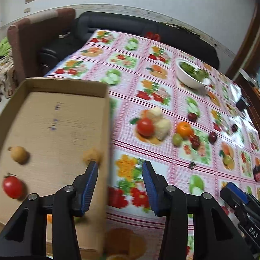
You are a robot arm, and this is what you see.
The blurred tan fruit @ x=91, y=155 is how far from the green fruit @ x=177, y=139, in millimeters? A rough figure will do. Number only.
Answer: 166
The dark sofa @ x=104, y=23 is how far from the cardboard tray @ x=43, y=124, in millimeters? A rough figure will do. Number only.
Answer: 1493
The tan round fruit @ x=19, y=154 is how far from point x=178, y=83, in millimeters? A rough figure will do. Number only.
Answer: 471
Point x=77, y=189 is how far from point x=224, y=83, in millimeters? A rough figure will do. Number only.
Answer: 744
